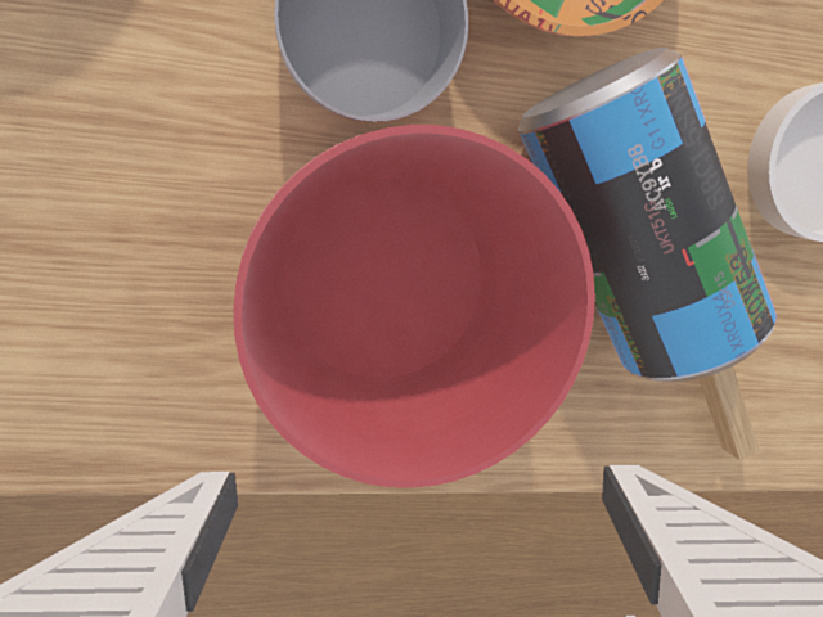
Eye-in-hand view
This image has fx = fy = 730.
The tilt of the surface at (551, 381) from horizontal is 88°.
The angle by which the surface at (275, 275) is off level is 64°.
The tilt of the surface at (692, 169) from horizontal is 14°.
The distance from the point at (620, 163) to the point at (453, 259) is 8 cm.
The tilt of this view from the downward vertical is 17°.
